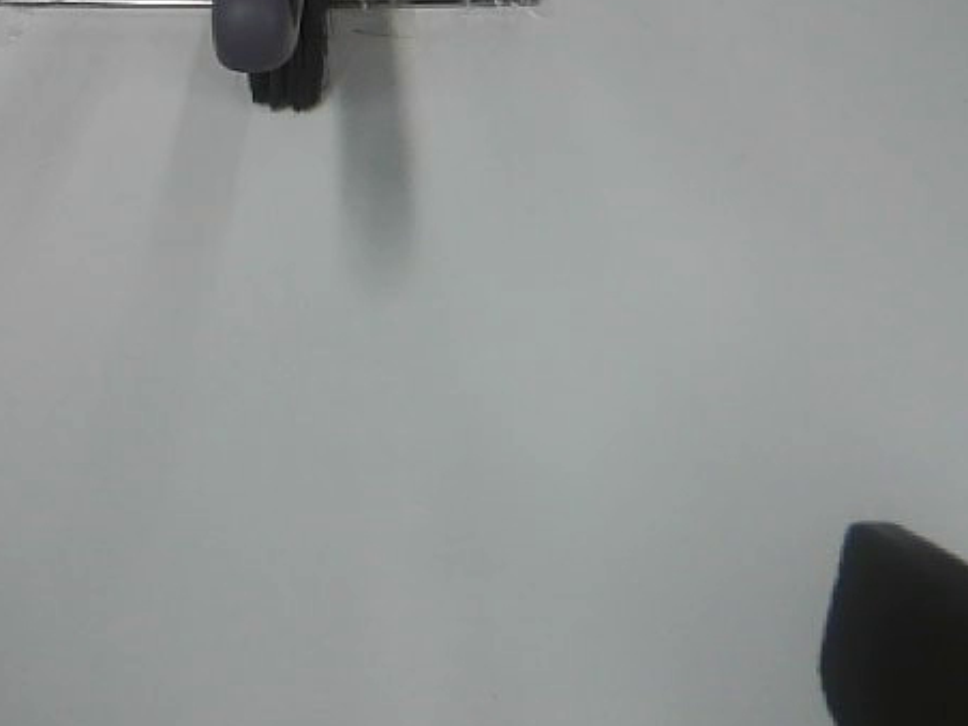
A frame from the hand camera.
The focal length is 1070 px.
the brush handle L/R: left
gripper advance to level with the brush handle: 10 inches
